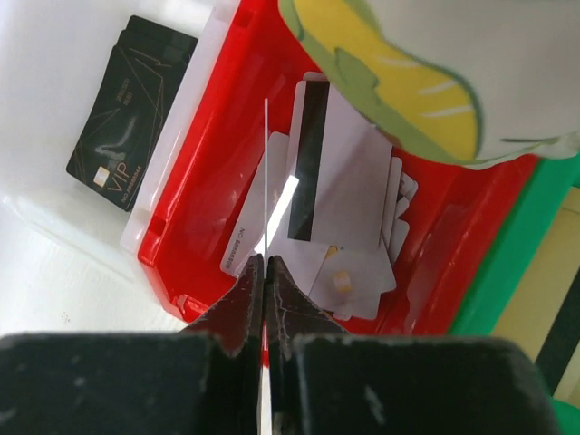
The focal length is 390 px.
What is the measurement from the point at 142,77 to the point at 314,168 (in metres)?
0.121

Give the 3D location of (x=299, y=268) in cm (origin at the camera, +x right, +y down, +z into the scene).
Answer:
(0.5, 2.8, 21.4)

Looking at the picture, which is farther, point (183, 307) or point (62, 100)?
point (62, 100)

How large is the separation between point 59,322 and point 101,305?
0.039 m

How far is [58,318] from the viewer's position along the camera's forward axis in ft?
0.878

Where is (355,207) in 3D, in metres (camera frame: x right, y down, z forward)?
(0.034, -0.005, 0.207)

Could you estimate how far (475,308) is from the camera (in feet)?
0.445

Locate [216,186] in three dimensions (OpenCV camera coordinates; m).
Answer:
(-0.034, -0.014, 0.180)

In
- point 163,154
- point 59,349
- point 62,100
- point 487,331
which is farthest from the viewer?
point 62,100

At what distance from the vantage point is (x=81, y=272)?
0.860 ft

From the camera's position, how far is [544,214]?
13.1 cm

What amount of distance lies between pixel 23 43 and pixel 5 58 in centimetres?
1.2

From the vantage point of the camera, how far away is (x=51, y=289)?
0.881 feet

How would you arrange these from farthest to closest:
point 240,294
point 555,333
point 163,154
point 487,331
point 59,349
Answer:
point 555,333 > point 163,154 > point 487,331 > point 240,294 > point 59,349

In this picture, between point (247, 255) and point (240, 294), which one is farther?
point (247, 255)

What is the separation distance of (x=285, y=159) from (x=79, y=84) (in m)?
0.139

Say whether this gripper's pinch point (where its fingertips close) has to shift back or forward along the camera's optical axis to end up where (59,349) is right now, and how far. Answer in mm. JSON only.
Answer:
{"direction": "back", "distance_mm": 117}

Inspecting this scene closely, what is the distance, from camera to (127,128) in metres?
0.237

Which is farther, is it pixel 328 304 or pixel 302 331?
pixel 328 304

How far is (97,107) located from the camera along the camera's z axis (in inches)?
9.48

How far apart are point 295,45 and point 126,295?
187mm

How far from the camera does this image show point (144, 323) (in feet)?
0.826

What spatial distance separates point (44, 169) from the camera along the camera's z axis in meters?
0.235

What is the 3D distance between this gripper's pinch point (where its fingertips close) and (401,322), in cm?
6.6

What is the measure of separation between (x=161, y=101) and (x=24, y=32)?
2.92 inches

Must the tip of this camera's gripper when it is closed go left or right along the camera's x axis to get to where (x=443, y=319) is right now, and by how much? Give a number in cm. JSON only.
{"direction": "right", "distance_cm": 6.3}

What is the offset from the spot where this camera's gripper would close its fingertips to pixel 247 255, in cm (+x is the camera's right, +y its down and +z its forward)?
(-1.5, 0.4, 7.3)
